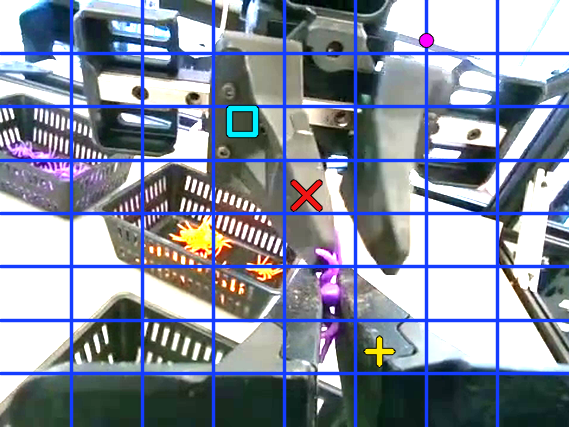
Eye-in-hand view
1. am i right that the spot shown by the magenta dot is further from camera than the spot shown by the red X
Yes.
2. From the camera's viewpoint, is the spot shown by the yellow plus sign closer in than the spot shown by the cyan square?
Yes.
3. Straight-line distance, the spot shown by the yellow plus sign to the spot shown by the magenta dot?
132.5 inches.
